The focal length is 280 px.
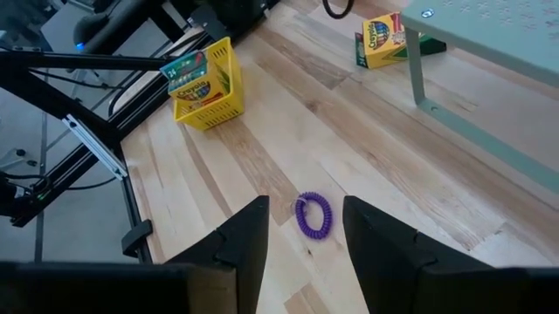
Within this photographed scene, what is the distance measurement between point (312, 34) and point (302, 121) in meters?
0.188

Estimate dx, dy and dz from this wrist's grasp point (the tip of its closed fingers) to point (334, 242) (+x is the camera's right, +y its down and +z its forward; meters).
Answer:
(0.050, 0.075, 0.206)

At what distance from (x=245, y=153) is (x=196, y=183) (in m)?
0.095

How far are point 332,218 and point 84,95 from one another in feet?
10.720

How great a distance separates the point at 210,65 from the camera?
17.92 inches

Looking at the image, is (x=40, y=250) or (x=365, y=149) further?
(x=40, y=250)

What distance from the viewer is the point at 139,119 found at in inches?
23.77

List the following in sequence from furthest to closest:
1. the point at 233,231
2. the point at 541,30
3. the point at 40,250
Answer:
the point at 40,250 → the point at 541,30 → the point at 233,231

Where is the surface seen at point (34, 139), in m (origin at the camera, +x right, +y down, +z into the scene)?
(-2.502, -0.188, 2.863)

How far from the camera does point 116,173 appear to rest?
21.25 inches

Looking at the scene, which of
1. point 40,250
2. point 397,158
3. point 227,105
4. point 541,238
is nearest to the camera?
point 541,238

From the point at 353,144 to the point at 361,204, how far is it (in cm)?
27.6

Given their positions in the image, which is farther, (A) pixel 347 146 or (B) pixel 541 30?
(A) pixel 347 146

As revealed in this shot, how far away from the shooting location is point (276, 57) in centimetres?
51.5

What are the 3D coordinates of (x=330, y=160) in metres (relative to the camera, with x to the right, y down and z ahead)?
(0.065, 0.002, 0.366)

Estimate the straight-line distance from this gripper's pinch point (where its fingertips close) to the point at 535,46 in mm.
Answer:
193

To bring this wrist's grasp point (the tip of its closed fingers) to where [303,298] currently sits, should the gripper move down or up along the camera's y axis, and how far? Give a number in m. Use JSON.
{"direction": "down", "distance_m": 0.131}

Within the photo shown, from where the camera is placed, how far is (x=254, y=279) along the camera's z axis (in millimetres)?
77

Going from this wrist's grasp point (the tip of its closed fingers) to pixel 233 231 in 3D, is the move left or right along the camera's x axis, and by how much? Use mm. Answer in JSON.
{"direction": "left", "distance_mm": 22}

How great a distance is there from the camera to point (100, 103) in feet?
8.537

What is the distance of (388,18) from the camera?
15.80 inches

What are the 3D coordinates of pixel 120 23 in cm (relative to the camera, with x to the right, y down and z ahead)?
(-45.6, -38.4, 80.2)

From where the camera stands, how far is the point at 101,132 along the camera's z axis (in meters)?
0.577

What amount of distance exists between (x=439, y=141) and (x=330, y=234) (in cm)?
16.1

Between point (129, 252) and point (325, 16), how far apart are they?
0.517 m

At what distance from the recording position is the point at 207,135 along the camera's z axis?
49.3 cm
